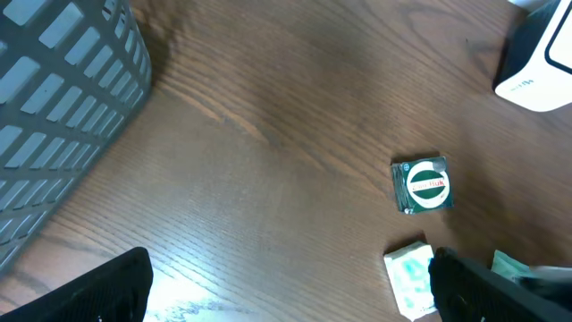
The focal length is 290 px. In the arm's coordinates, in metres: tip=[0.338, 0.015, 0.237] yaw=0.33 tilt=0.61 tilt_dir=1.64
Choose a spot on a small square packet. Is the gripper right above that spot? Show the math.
Small square packet: pixel (423, 185)
Spot straight below the gripper: (249, 219)
Error right in the picture ≈ 0.203 m
Error up in the picture ≈ 0.040 m
Picture right, in the arm's axes = (cos(yaw), sin(yaw)) = (cos(0.33), sin(0.33)) = (0.946, 0.324)
Picture up, in the arm's axes = (-sin(yaw), cos(yaw)) = (-0.324, 0.946)
Move = error right · picture right + error up · picture up = 0.203 · (0.946, 0.324) + 0.040 · (-0.324, 0.946) = (0.179, 0.104) m
New position = tip + move = (0.338, 0.015) + (0.179, 0.104) = (0.517, 0.119) m
Distance to move = √(0.179² + 0.104²) = 0.207 m
Lined up (within 0.02 m)? 0.207 ≥ 0.02, so no
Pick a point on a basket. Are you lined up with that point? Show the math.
Basket: pixel (63, 98)
Spot straight below the gripper: (249, 219)
Error right in the picture ≈ -0.127 m
Error up in the picture ≈ 0.084 m
Picture right, in the arm's axes = (cos(yaw), sin(yaw)) = (cos(0.33), sin(0.33)) = (0.946, 0.324)
Picture up, in the arm's axes = (-sin(yaw), cos(yaw)) = (-0.324, 0.946)
Move = error right · picture right + error up · picture up = -0.127 · (0.946, 0.324) + 0.084 · (-0.324, 0.946) = (-0.147, 0.038) m
New position = tip + move = (0.338, 0.015) + (-0.147, 0.038) = (0.191, 0.053) m
Distance to move = √((-0.147)² + 0.038²) = 0.152 m
Lined up (within 0.02 m)? 0.152 ≥ 0.02, so no
